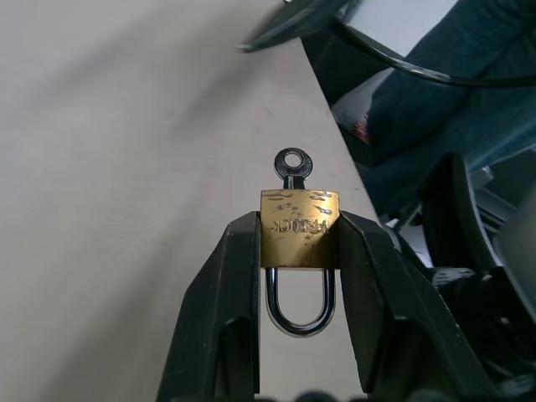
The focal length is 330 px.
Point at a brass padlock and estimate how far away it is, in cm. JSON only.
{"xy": [298, 217], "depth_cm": 9.3}
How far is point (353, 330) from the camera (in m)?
0.08
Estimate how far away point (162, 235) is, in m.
0.18
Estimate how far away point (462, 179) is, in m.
0.44
